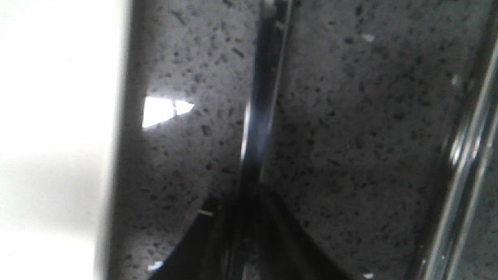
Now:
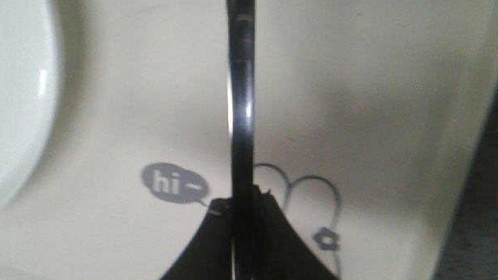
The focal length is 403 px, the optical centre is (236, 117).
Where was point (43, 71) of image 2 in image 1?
out of view
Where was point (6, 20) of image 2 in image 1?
out of view
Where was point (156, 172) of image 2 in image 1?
out of view
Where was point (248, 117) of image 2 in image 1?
moved
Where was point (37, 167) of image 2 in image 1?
out of view
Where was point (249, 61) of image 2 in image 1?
moved
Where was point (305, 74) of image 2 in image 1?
out of view
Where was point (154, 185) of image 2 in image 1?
out of view
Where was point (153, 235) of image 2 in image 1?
out of view
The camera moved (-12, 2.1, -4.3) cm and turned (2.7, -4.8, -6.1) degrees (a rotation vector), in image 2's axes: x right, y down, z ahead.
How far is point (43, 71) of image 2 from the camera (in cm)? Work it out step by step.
Match in image 1: out of view, so can't triangulate
Depth ≈ 16.8 cm
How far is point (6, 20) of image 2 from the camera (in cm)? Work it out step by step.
Match in image 1: out of view, so can't triangulate
Depth ≈ 17.4 cm
